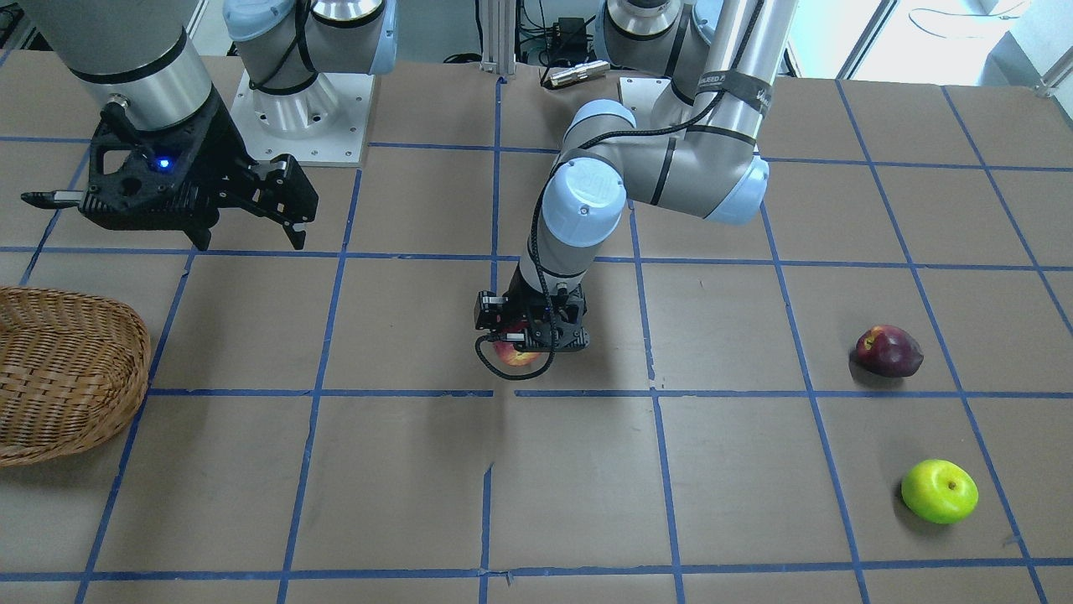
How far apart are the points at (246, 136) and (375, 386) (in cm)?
55.8
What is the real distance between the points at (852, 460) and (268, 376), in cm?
84.7
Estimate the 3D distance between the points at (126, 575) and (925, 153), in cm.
147.6
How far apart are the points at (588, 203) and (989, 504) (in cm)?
73.1
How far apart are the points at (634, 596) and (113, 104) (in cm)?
71.9
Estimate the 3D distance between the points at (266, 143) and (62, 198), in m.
0.721
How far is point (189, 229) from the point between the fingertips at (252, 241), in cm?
5.3
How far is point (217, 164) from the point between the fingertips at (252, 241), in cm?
13.2
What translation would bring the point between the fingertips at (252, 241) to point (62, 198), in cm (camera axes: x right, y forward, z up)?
-4.3, -17.4, 0.9
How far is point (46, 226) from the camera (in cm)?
95.4
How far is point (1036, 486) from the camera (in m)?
0.822
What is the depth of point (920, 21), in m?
2.662
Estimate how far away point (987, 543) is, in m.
0.783
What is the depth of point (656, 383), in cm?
87.1
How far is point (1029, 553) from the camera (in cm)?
77.4
